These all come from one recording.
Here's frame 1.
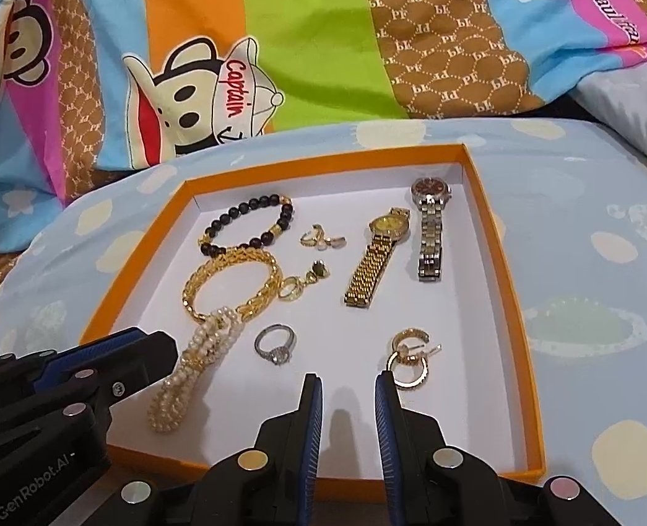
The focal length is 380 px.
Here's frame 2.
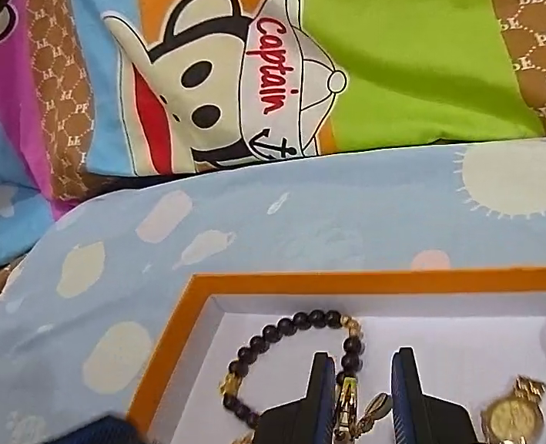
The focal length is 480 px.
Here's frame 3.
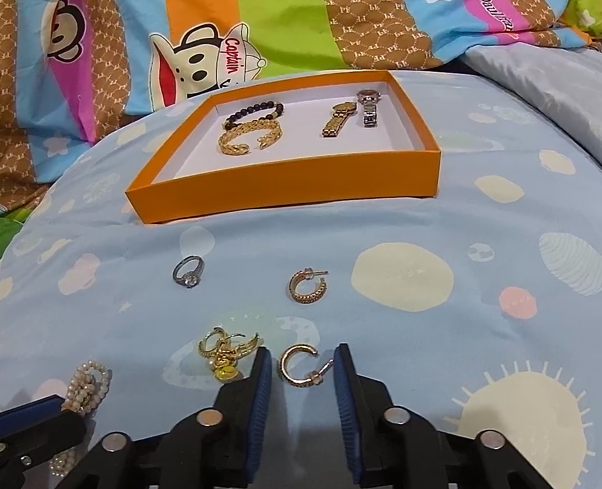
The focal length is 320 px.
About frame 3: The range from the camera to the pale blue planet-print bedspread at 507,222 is 0.16 metres.
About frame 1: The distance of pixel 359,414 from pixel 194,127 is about 0.39 metres.
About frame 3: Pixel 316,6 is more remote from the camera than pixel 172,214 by 0.22 metres.
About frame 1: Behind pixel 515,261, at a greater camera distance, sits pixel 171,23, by 0.21 metres.
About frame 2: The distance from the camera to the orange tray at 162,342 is 0.22 metres.
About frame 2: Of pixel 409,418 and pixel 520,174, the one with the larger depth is pixel 520,174.
